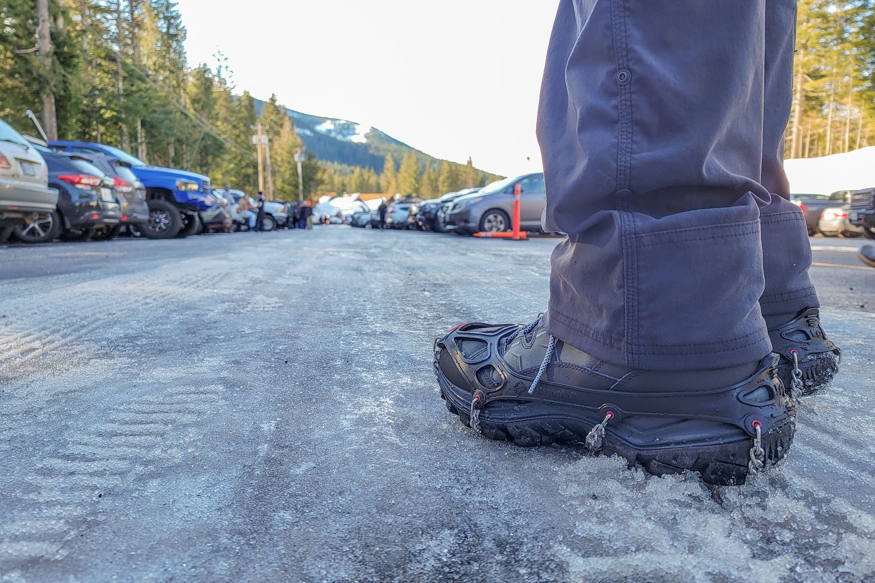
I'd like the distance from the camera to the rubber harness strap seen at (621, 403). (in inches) 22.5 inches
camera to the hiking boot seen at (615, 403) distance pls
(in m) 0.573 metres
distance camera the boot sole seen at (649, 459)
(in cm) 55.5 centimetres
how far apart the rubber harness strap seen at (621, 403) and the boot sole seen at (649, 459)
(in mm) 49 millimetres
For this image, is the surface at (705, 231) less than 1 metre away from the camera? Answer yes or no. Yes
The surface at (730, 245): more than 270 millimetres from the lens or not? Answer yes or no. Yes
